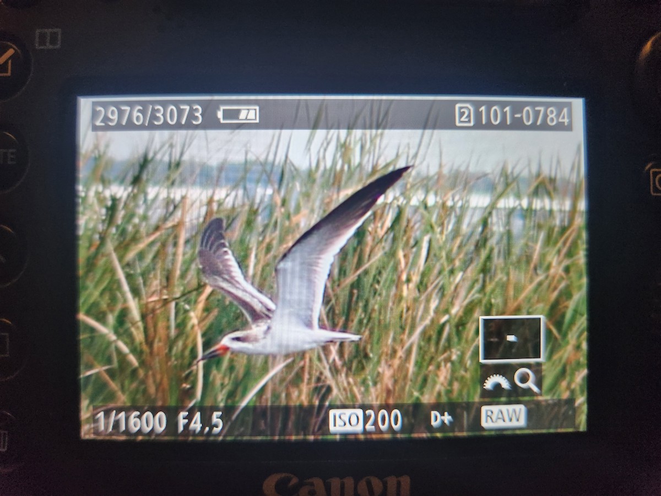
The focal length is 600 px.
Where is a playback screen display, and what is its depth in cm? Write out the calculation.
Pixel: (330, 265)
Opposite edges: (80, 269), (584, 265)
Apparent size = sqrt((584 - 80)**2 + (269 - 265)**2) = 504 px
True size ~ 6.5 cm
Depth = focal length * true size / apparent size = 600 * 6.5 / 504 = 7.7 cm
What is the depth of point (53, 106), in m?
0.078
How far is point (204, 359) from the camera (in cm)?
7.7
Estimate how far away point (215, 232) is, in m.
0.077
